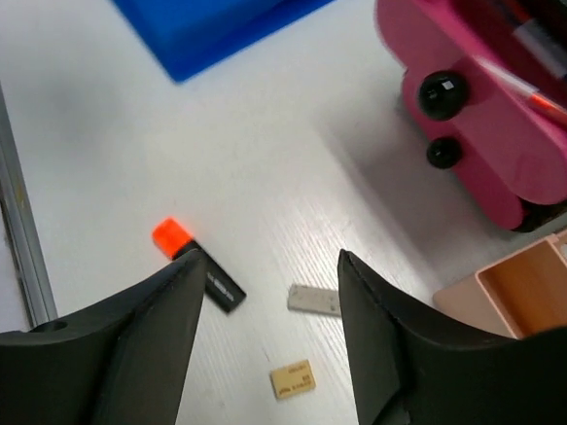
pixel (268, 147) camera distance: 0.402 m.
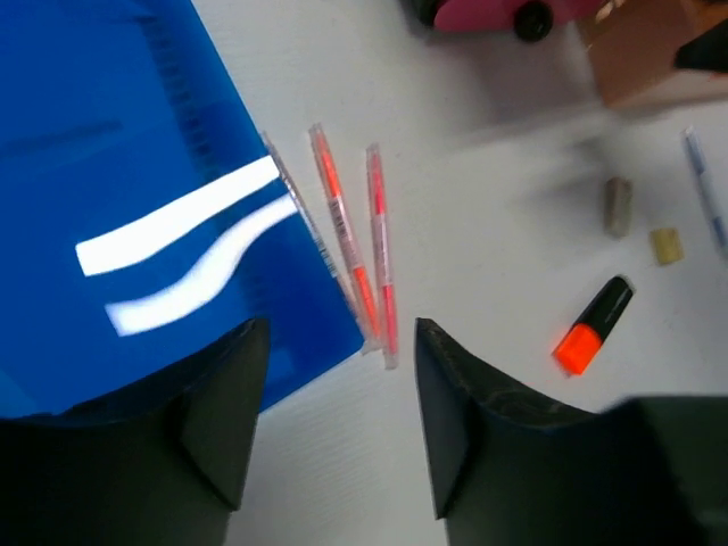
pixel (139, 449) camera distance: 0.064 m.
